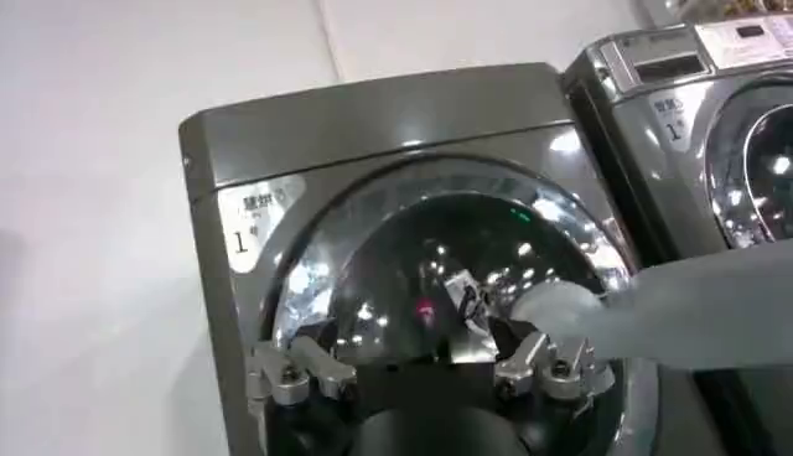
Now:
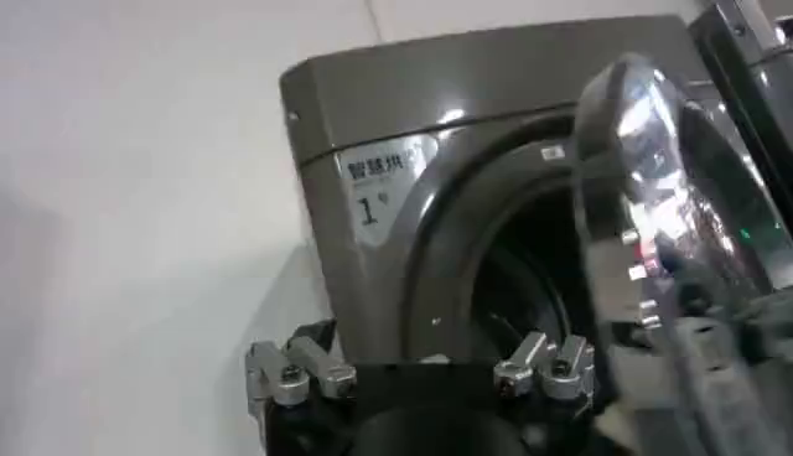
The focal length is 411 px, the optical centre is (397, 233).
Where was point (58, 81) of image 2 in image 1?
[37, 116]
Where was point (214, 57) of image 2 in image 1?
[180, 91]
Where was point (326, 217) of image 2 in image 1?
[206, 247]
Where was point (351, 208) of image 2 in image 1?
[227, 240]
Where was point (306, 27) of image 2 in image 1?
[266, 62]
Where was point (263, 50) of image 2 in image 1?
[225, 83]
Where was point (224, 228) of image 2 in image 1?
[182, 248]
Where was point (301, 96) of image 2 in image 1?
[195, 142]
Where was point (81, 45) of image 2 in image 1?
[59, 83]
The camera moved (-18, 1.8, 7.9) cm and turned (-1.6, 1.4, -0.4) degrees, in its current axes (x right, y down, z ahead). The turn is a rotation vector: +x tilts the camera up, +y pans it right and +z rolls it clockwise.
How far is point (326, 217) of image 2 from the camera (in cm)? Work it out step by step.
Same point in image 1: (206, 247)
Lens distortion: small
Without the rotation = (206, 247) rotated by (1.6, -1.4, 0.4) degrees = (194, 234)
Disparity in x = 194 - 326 = -132 px
Pixels from centre = 194 - 397 = -203 px
Depth = (focal length * move right - pixels from centre * move ahead) / disparity = (411 * (-18) - (-203) * 7.9) / (-132) = (-7398 - (-1603.7)) / (-132) = -5794.3 / (-132) = 43.9 cm
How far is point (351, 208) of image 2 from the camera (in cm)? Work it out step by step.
Same point in image 1: (227, 240)
Lens distortion: small
Without the rotation = (227, 240) rotated by (1.6, -1.4, 0.4) degrees = (215, 227)
Disparity in x = 215 - 351 = -136 px
Pixels from centre = 215 - 397 = -182 px
Depth = (focal length * move right - pixels from centre * move ahead) / disparity = (411 * (-18) - (-182) * 7.9) / (-136) = (-7398 - (-1437.8)) / (-136) = -5960.2 / (-136) = 43.8 cm
